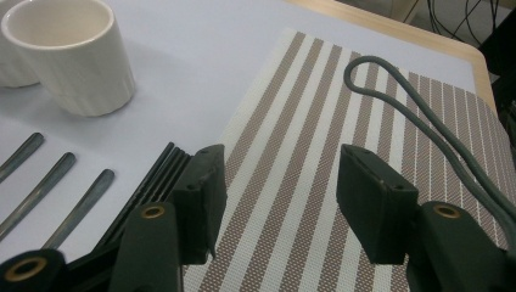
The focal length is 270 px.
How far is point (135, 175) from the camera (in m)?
0.190
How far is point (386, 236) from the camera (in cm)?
7.2
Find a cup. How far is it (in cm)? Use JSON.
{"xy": [61, 33], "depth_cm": 19.7}
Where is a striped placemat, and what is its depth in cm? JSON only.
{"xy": [289, 250], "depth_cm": 17.5}
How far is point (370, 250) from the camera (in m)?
0.077
